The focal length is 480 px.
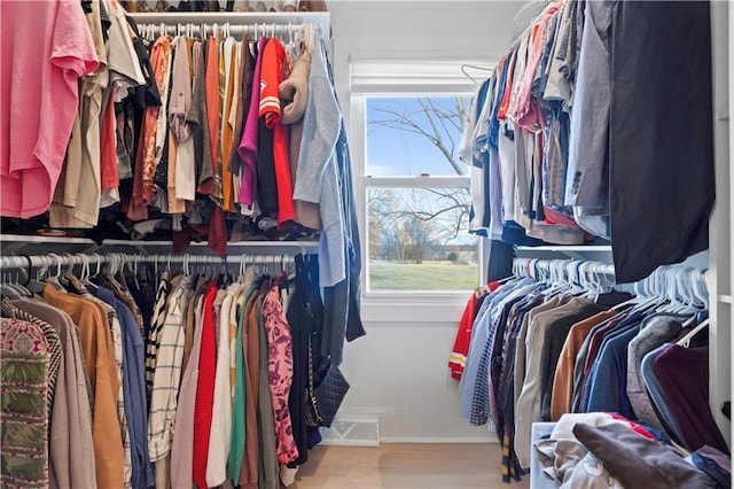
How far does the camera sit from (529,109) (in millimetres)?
1315

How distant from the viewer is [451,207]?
242 centimetres

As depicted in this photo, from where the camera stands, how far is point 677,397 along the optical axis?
94 cm

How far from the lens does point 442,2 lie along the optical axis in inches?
90.4

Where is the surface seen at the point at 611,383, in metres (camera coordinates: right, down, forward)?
(0.54, 0.31, 1.05)

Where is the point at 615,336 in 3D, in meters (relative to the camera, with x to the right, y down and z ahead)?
(0.56, 0.21, 1.09)

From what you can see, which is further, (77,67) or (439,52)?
(439,52)

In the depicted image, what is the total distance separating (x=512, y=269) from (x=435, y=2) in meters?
1.32

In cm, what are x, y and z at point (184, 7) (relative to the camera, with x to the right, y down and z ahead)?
(-72, -93, 187)

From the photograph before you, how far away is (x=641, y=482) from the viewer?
2.53 ft

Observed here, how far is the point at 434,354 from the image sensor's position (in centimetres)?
229

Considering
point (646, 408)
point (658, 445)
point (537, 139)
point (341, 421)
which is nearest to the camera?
point (658, 445)

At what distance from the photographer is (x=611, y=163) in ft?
3.08

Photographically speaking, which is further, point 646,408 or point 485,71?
point 485,71

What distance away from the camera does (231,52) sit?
1.55 meters

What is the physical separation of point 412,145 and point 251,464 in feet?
5.32

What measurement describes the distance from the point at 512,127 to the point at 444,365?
1.23 metres

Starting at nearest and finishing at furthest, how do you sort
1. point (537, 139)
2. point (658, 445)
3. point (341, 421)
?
point (658, 445)
point (537, 139)
point (341, 421)

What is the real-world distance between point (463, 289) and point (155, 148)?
1.57 m

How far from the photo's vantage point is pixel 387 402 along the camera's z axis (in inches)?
90.2

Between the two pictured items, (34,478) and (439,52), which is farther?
(439,52)

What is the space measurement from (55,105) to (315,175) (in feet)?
2.17

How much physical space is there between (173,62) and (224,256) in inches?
25.6
